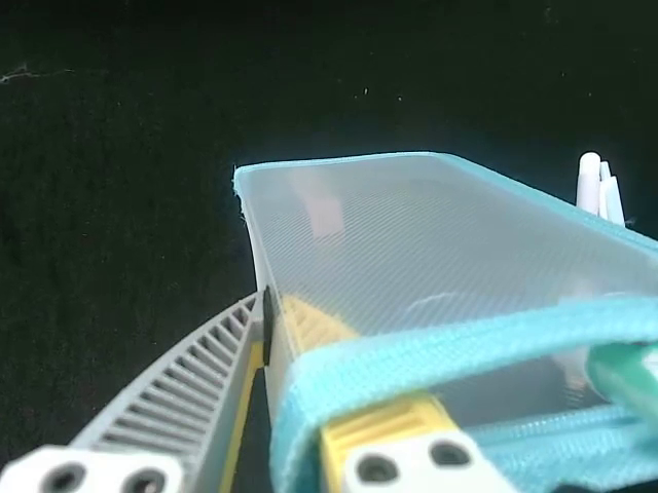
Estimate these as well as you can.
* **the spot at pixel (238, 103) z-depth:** 29.5 cm
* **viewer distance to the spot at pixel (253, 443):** 24.7 cm
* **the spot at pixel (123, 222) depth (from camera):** 27.2 cm
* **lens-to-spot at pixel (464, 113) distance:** 30.1 cm
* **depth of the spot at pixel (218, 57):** 30.2 cm
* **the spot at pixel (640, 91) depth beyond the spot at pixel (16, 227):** 4.1 cm
